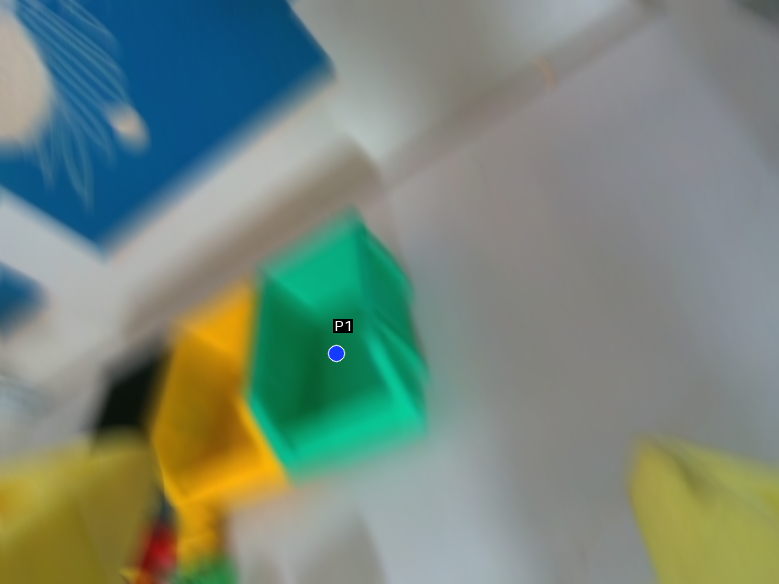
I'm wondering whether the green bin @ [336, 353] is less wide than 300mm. Yes.
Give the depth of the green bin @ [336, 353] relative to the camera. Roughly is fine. 445mm.
